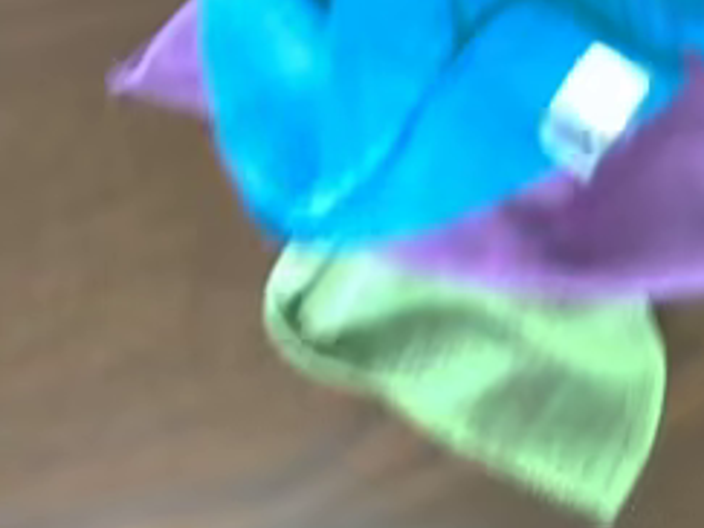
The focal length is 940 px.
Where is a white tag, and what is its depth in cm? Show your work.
Position in the image: (604, 91)
Opposite edges: (556, 163), (625, 59)
Size in the image = √((625 - 556)² + (163 - 59)²) = 125 px
Actual size ≈ 3.8 cm
Distance from the camera = focal length · actual size / size in the image = 940 · 3.8 / 125 = 28.6 cm
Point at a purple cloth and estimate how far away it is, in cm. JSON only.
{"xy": [673, 227], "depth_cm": 30.7}
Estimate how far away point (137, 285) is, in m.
0.358
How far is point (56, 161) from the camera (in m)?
0.368
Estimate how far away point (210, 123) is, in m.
0.365
